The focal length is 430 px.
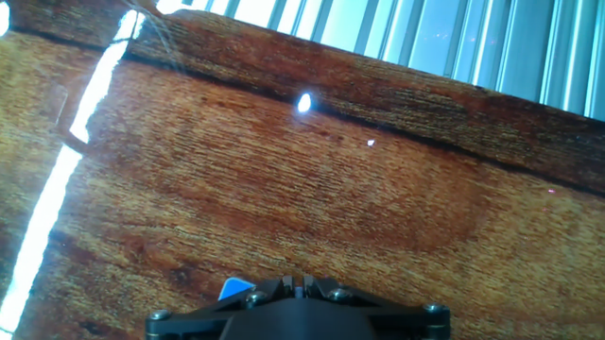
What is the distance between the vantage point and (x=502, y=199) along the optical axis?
0.342 meters

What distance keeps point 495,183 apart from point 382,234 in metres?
0.102

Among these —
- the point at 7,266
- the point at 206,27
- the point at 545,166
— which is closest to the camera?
the point at 7,266

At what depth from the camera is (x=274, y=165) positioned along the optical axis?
1.130 feet

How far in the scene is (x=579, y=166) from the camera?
350mm

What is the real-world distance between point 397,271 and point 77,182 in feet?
0.848

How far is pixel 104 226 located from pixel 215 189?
0.288ft

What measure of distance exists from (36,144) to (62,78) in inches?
2.31

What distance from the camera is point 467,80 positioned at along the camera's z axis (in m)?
0.368

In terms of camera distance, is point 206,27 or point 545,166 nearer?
point 545,166

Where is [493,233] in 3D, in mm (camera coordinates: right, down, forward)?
(147, 53, 335)

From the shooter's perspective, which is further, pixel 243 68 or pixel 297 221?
pixel 243 68

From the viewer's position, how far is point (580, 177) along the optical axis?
0.348 metres

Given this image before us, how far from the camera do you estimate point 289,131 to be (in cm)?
35.2

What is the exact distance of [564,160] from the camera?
352 mm

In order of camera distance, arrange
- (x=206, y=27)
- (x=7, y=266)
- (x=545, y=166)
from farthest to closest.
(x=206, y=27), (x=545, y=166), (x=7, y=266)

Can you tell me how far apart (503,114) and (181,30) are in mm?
284

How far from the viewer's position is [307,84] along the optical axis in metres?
0.363

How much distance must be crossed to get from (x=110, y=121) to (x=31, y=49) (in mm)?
98

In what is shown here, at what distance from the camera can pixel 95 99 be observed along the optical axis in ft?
1.165

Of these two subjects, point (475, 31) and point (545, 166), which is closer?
point (545, 166)

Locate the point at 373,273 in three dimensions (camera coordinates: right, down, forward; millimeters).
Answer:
(52, 82, 326)

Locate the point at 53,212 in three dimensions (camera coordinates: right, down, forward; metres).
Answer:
(-0.195, 0.036, 0.331)
